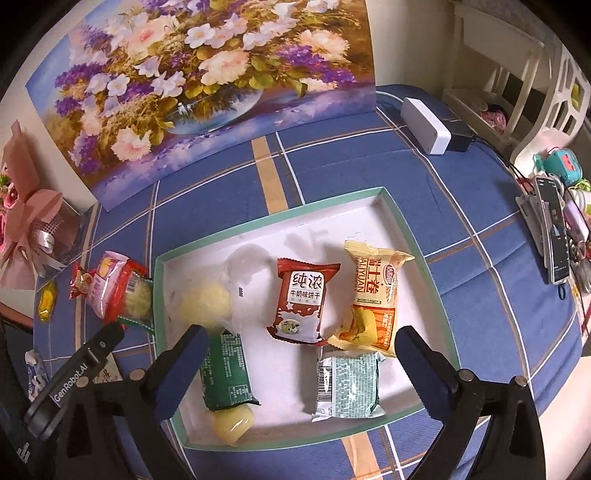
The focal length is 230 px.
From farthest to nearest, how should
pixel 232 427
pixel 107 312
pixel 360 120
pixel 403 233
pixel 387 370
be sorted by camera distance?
pixel 360 120 → pixel 107 312 → pixel 403 233 → pixel 387 370 → pixel 232 427

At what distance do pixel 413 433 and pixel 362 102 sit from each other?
1.593 feet

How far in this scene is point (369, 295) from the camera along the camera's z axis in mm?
182

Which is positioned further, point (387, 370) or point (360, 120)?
point (360, 120)

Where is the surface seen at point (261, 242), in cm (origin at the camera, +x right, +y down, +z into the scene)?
(-4.4, -2.0, 26.1)

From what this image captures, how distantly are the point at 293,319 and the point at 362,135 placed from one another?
29.9 cm

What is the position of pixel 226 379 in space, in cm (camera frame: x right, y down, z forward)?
(-6.6, 10.8, 17.8)

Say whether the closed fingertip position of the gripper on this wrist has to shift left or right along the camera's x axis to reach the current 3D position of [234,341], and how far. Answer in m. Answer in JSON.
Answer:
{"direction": "left", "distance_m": 0.062}

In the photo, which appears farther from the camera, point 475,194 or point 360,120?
point 360,120

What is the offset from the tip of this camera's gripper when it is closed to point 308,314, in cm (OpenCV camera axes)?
(0.8, 1.2, 6.8)

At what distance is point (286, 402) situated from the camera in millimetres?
191

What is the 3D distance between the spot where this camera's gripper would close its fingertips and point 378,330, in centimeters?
8.4

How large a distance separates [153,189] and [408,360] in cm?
44.9

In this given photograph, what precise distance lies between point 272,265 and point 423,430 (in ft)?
0.81

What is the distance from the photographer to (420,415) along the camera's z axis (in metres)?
0.16

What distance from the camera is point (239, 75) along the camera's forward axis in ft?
0.81

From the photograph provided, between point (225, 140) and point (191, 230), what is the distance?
17.1 centimetres

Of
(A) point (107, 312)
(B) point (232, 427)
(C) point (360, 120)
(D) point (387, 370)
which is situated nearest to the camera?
(B) point (232, 427)

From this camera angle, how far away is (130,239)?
1.010 ft

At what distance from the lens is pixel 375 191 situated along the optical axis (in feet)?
0.78

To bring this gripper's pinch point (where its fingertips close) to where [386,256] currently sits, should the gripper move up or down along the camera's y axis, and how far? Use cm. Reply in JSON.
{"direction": "up", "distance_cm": 3.9}

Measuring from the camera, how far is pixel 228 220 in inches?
11.22

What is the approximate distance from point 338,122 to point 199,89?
238 mm

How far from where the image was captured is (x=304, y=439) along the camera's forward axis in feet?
0.53

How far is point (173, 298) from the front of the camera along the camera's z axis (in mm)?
210

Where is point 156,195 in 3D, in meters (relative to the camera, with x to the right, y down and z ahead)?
(-0.254, -0.115, 0.335)
